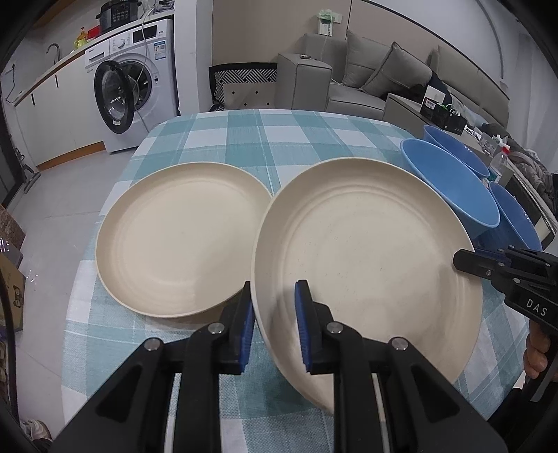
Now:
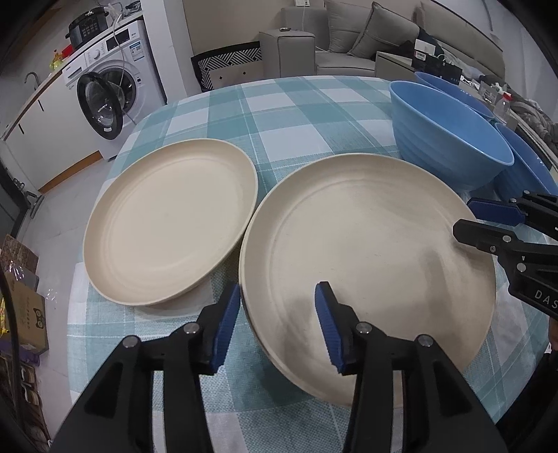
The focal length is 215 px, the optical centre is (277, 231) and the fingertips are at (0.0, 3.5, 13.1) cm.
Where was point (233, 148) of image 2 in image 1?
[251, 178]
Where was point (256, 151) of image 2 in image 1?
[272, 185]
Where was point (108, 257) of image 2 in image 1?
[120, 262]
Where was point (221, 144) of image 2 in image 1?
[240, 173]
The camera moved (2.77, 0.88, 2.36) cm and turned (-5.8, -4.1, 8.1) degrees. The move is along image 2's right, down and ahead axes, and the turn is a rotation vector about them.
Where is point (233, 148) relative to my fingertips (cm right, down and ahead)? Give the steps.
Same point in image 1: (251, 178)
Lens distortion: too large to triangulate
Estimated depth ≈ 20.8 cm
Right of the camera ≈ -4.6 cm
Down from the camera ≈ -8.7 cm
Offset = (right, down, depth) − fingertips = (-4.6, -8.7, 20.8) − (0.0, 3.5, 13.1) = (-4.6, -12.2, 7.7) cm
If I closed now, would that point be between the fingertips? no
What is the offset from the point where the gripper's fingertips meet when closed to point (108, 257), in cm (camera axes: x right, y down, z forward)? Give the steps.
Same point in image 1: (120, 262)
Lens distortion: too large to triangulate
Estimated depth ≈ 16.7 cm
Right of the camera ≈ -17.2 cm
Down from the camera ≈ 2.7 cm
Offset = (right, down, depth) − fingertips = (-17.2, 2.7, 16.7) − (0.0, 3.5, 13.1) = (-17.2, -0.8, 3.6) cm
If I closed now, would that point be between the fingertips? no
